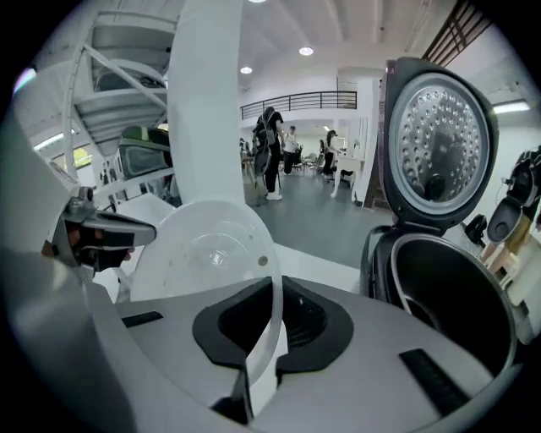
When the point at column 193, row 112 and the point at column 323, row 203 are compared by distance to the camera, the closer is the point at column 193, row 112.
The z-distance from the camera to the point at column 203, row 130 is fifteen inches.
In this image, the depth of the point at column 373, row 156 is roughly sixty inches.
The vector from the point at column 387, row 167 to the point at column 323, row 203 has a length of eighty inches.
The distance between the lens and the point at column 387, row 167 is six inches.
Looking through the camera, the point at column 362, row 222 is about sixty-one inches away.
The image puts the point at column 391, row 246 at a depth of six inches.
